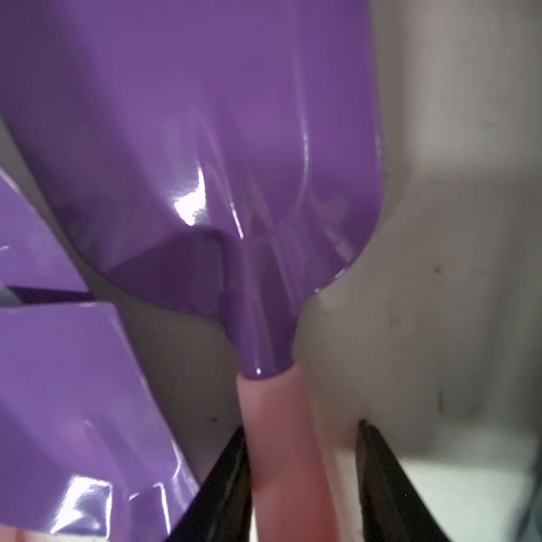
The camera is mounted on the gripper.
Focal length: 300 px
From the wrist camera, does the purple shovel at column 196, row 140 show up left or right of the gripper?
left
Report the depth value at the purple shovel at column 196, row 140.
6.5 cm
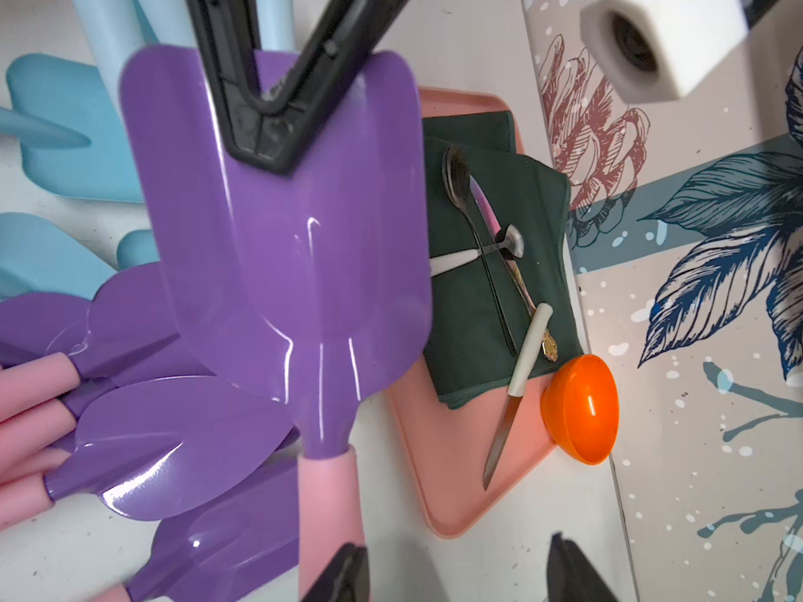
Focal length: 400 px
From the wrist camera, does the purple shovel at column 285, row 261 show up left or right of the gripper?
left
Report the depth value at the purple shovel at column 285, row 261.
11.9 cm
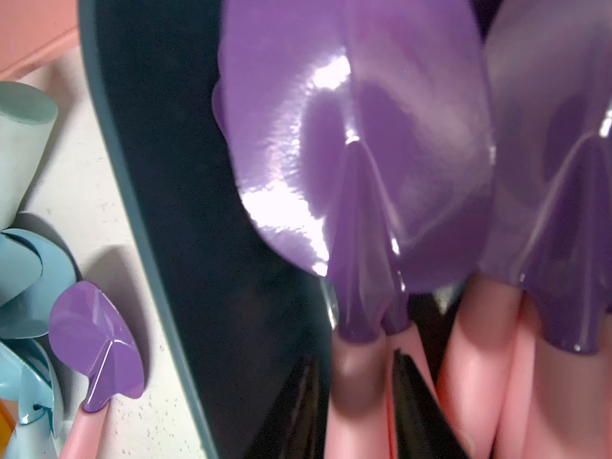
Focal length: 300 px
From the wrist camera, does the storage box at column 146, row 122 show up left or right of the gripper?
left
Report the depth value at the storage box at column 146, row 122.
8.1 cm
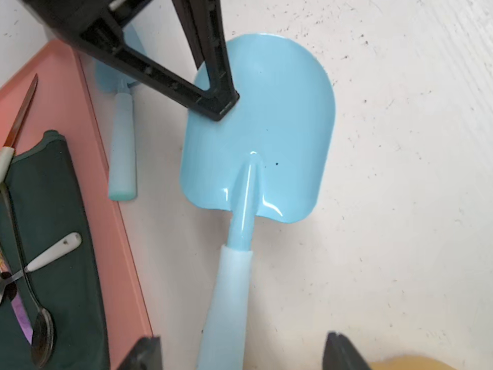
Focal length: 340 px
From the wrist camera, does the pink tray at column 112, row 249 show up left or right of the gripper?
left
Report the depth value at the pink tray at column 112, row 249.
34.9 cm
